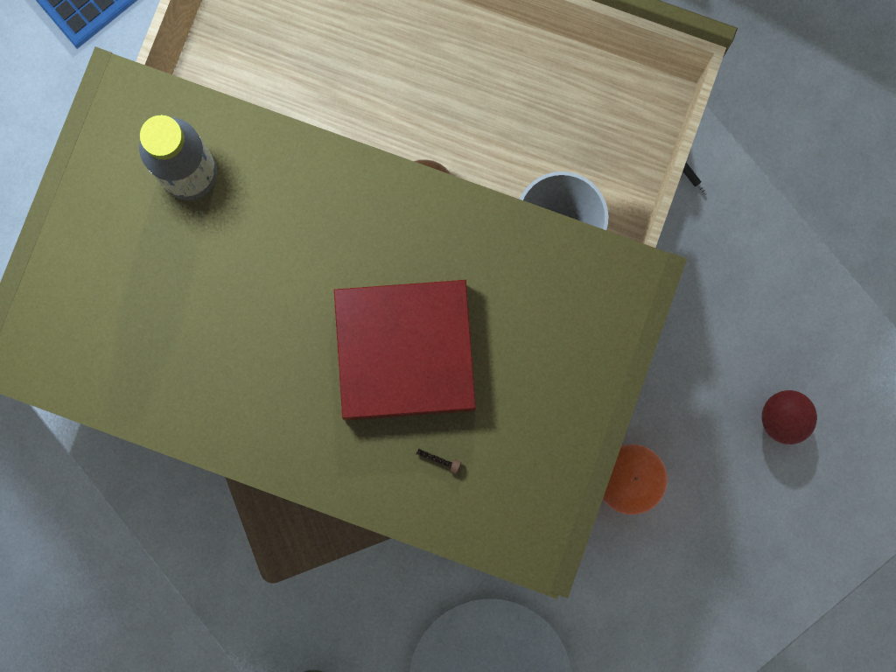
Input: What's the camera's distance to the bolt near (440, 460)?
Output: Roughly 3.9ft
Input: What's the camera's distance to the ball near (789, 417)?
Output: Roughly 5.2ft
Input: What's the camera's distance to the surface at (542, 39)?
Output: Roughly 4.5ft
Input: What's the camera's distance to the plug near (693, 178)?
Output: Roughly 5.4ft
